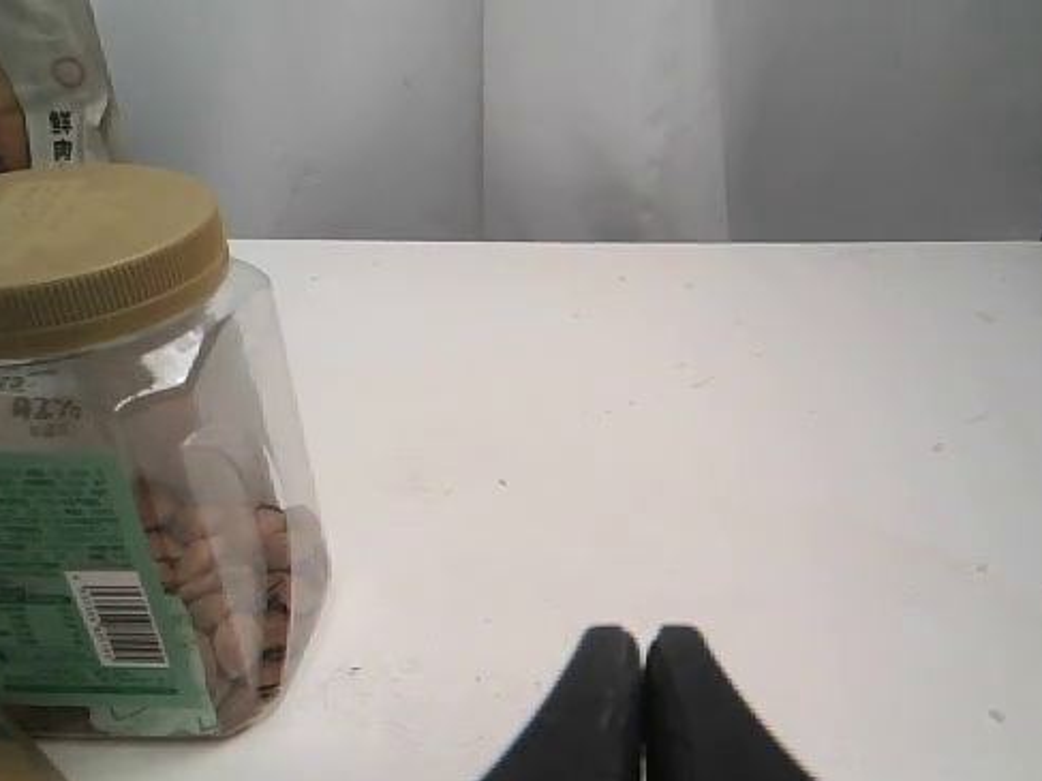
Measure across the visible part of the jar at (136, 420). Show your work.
Real size ≈ 17.6 cm
Endpoints: (136, 167), (136, 734)
Size in pixels = 734 - 167 = 567 px
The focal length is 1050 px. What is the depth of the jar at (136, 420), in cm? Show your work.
Distance = focal length * real size / size in pixels = 1050 * 17.6 / 567 = 32.6 cm
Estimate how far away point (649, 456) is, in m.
0.482
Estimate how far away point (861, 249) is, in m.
0.679
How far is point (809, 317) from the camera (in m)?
0.600
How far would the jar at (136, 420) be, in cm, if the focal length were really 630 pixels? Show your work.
Distance = focal length * real size / size in pixels = 630 * 17.6 / 567 = 19.6 cm
